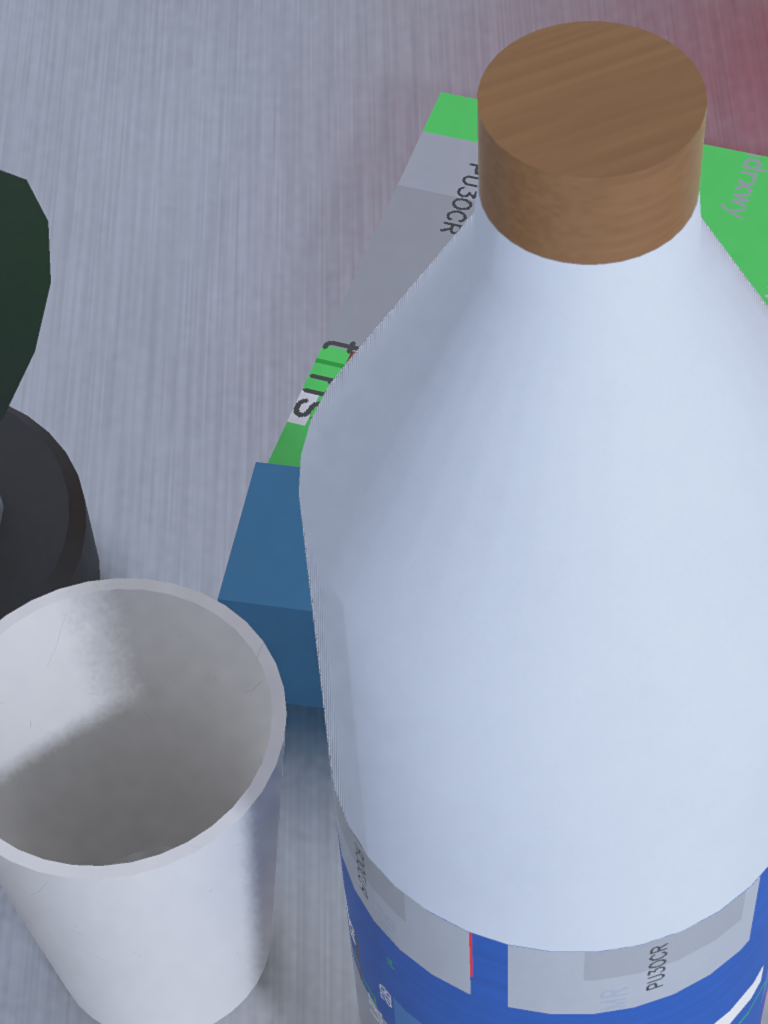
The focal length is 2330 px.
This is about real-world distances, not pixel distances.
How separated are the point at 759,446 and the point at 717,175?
14.87 inches

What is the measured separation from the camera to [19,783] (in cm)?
54.1

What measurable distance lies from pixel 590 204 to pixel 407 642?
0.078 metres

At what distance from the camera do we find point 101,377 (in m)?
0.692

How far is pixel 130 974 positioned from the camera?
0.524m

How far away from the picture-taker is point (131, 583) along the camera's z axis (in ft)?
1.710

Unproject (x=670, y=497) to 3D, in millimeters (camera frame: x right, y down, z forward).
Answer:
(40, -2, 327)

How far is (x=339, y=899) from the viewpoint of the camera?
22.94 inches

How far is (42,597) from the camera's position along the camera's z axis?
52.0cm

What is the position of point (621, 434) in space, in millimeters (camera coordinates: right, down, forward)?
(33, -11, 322)

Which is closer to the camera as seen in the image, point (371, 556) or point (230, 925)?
point (371, 556)

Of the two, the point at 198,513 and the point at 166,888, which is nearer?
the point at 166,888

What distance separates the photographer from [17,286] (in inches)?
21.45

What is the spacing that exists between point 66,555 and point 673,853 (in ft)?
0.882

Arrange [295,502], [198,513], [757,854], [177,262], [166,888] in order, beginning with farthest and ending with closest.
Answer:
[177,262] → [198,513] → [295,502] → [166,888] → [757,854]

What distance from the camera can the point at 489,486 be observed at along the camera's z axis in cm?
32.9

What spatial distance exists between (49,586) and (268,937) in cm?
11.0

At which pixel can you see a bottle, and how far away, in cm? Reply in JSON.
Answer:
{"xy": [555, 576], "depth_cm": 33.1}
